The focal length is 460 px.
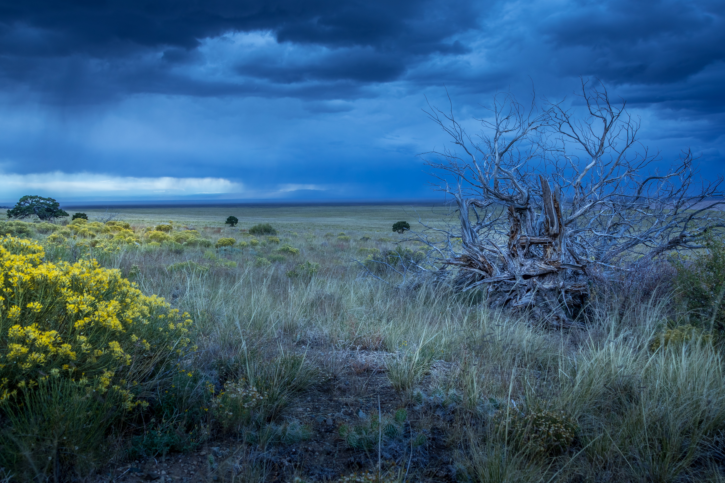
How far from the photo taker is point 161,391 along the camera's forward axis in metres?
3.78

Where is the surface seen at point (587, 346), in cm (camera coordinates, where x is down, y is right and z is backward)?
(122, 263, -565)

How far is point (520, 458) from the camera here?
10.3ft

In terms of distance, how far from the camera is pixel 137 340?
12.1ft

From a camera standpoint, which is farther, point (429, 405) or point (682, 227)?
point (682, 227)

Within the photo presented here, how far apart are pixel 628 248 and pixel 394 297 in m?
4.36

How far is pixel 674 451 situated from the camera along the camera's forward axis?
336cm

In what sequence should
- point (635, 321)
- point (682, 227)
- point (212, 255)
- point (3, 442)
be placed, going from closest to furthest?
point (3, 442)
point (635, 321)
point (682, 227)
point (212, 255)

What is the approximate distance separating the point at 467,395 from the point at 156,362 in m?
2.68

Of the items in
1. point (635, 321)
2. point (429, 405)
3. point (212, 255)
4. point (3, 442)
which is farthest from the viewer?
point (212, 255)

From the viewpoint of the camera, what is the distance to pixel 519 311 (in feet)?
24.0

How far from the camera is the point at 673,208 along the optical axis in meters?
8.88

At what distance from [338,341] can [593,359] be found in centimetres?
266

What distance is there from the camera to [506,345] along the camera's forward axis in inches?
205

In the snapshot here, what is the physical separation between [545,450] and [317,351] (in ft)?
8.56

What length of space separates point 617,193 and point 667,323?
2637 mm

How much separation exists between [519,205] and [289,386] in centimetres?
527

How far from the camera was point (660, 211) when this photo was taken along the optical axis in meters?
8.79

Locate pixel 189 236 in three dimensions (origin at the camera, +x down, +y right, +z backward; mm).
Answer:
(-190, -6946, -18027)

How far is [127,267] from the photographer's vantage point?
8.78 meters

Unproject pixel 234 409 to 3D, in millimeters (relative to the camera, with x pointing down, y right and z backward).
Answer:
(1280, -985, -3538)

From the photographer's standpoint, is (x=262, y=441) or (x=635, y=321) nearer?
(x=262, y=441)

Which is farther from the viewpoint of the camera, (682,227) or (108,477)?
(682,227)
